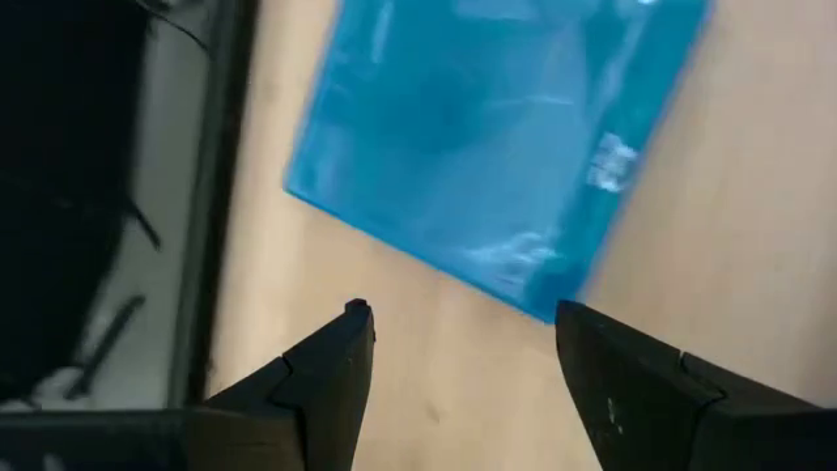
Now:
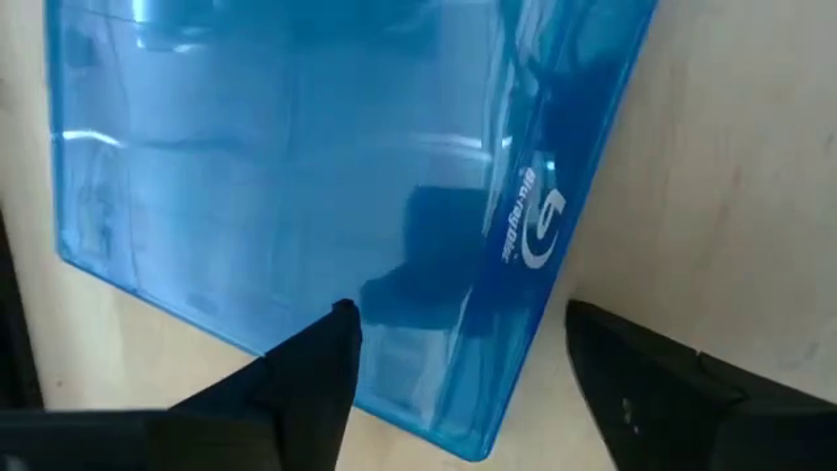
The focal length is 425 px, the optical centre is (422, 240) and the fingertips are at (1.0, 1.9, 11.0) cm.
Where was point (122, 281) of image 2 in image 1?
[328, 207]
